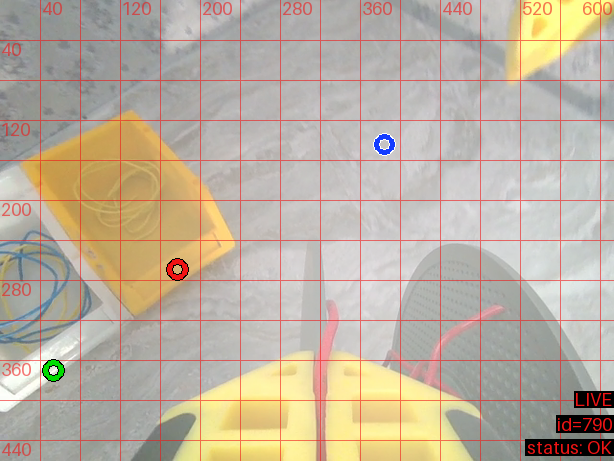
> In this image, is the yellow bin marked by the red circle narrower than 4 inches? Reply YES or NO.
NO.
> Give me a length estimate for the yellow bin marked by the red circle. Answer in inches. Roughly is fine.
Around 7 inches.
